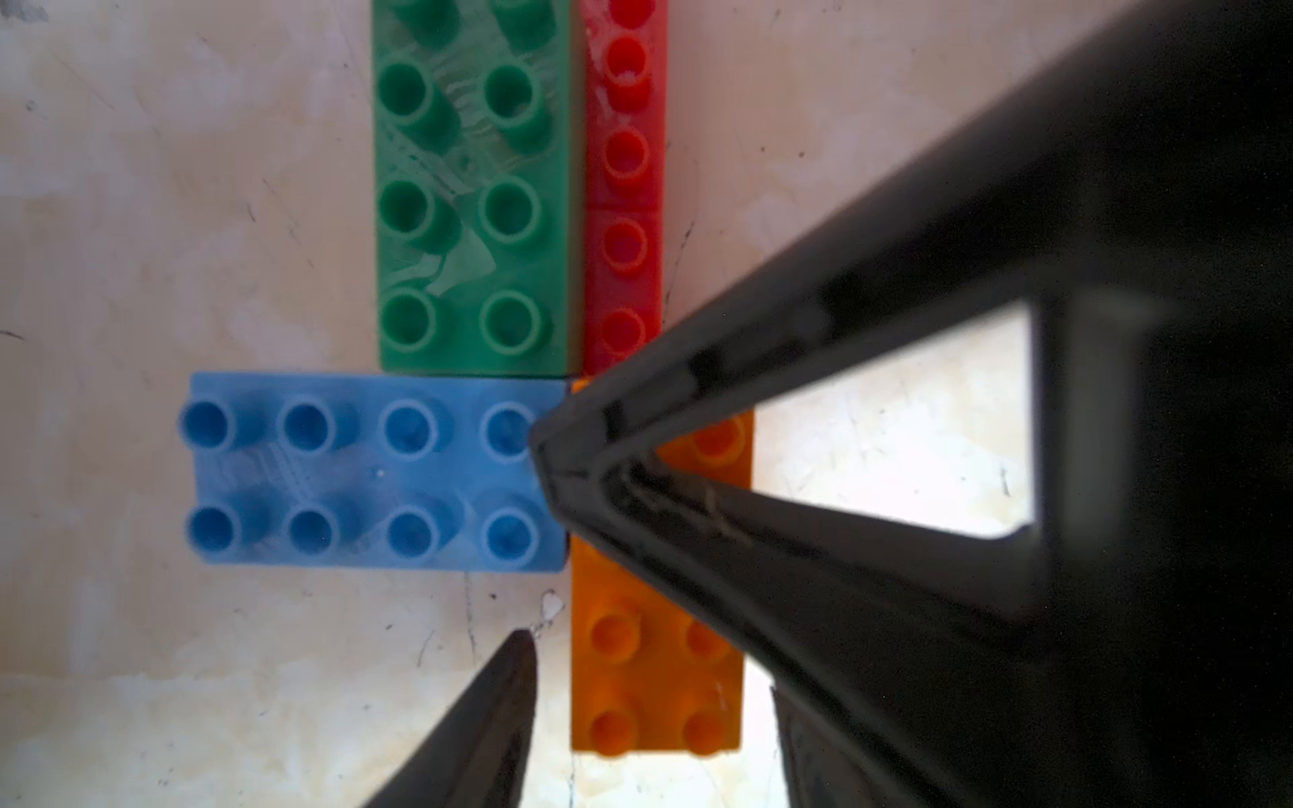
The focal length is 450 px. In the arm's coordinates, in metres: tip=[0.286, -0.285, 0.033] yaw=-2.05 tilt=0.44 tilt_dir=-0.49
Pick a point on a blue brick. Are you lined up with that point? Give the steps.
Blue brick: pixel (343, 469)
Where the gripper would land: (653, 656)
Gap right in the image ≈ -0.052 m
Gap up in the image ≈ 0.041 m
Image right, in the arm's axes = (cos(yaw), sin(yaw)) = (cos(-2.05), sin(-2.05)) = (-0.461, -0.887)
Image up, in the arm's axes = (-sin(yaw), cos(yaw)) = (0.887, -0.461)
Move = gap right × image right + gap up × image up = -0.052 × (-0.461, -0.887) + 0.041 × (0.887, -0.461) = (0.060, 0.027) m
New position = tip + move = (0.286, -0.285) + (0.060, 0.027) = (0.346, -0.258) m
Length of the move = √(0.060² + 0.027²) = 0.066 m
Lined up (within 0.02 m)? 0.066 ≥ 0.02, so no
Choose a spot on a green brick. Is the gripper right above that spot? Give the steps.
Green brick: pixel (478, 65)
Where the gripper would land: (653, 656)
Gap right in the image ≈ -0.028 m
Gap up in the image ≈ 0.102 m
Image right, in the arm's axes = (cos(yaw), sin(yaw)) = (cos(-2.05), sin(-2.05)) = (-0.461, -0.887)
Image up, in the arm's axes = (-sin(yaw), cos(yaw)) = (0.887, -0.461)
Move = gap right × image right + gap up × image up = -0.028 × (-0.461, -0.887) + 0.102 × (0.887, -0.461) = (0.103, -0.022) m
New position = tip + move = (0.286, -0.285) + (0.103, -0.022) = (0.389, -0.307) m
Length of the move = √(0.103² + (-0.022)²) = 0.105 m
Lined up (within 0.02 m)? 0.105 ≥ 0.02, so no
